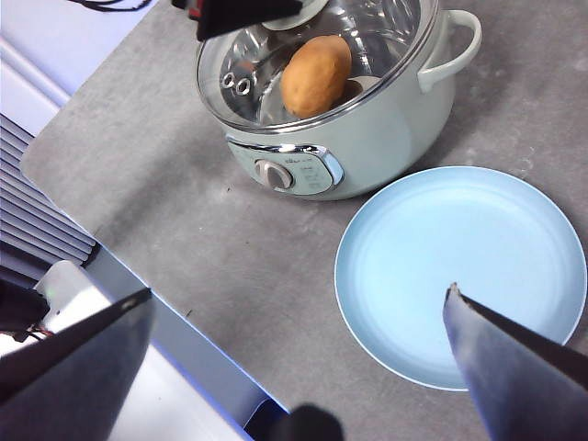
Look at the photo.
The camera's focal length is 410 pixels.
(1) To drag the bare blue plate seen at x=461, y=275 toward the centre of the photo, which way should it be pulled, right or left?
Solution: left
(2) If I add a logo on one half, which half keeps it off the bare blue plate seen at x=461, y=275, right or left?
Solution: left
